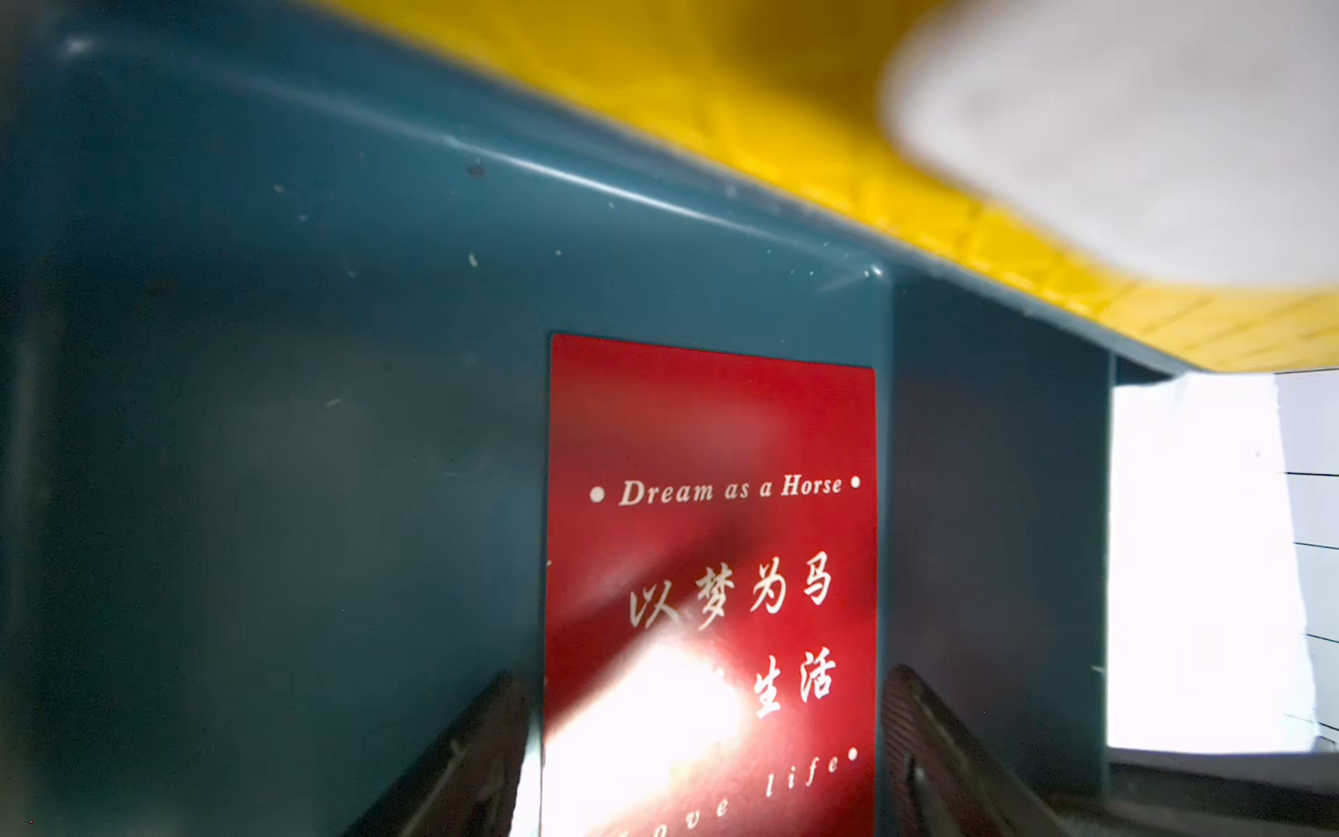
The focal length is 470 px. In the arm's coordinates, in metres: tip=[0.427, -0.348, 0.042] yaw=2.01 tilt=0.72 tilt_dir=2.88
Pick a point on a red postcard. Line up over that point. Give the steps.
Red postcard: at (713, 594)
Spot straight below the gripper: (656, 655)
Offset right in the image ≈ 0.015 m
Offset up in the image ≈ 0.011 m
Image right, in the arm's axes = (cos(yaw), sin(yaw)) = (cos(2.01), sin(2.01)) = (-0.425, 0.905)
Image up, in the arm's axes = (-sin(yaw), cos(yaw)) = (-0.905, -0.425)
Move = offset right × image right + offset up × image up = 0.015 × (-0.425, 0.905) + 0.011 × (-0.905, -0.425) = (-0.016, 0.009) m
Goal = tip + move = (0.427, -0.348) + (-0.016, 0.009) = (0.411, -0.339) m
Distance to move = √((-0.016)² + 0.009²) = 0.018 m
Lined up before moving (within 0.02 m)? 0.018 < 0.02, so yes
